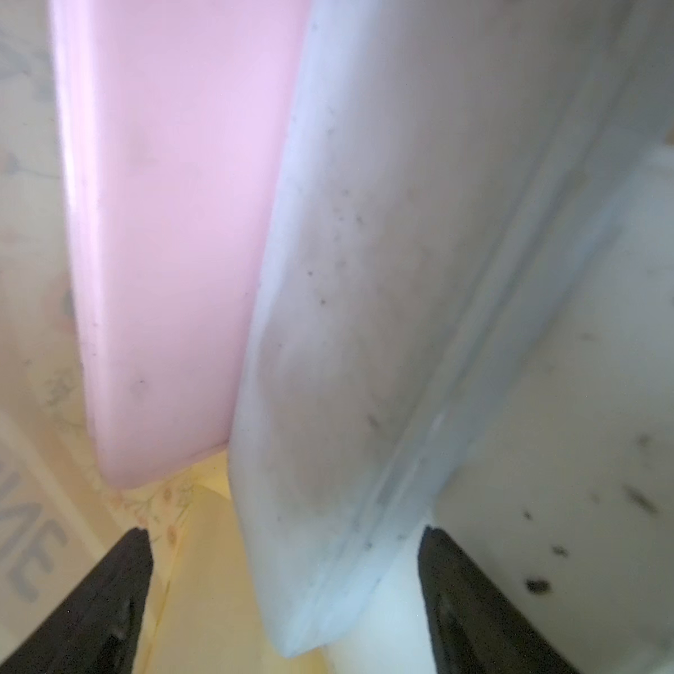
What vertical offset, in the gripper frame, lies between the pink pencil case at <173, 76> and the gripper's approach axis? 9.9 centimeters up in the tool frame.
From the tips of the fingers, how far forward along the approach axis is the pink pencil case at <173, 76>? 4.5 centimeters from the fingertips.
Could you tell me how far to the left or right the pink pencil case at <173, 76> is from the fingers? Just about 2.8 centimeters to the left.
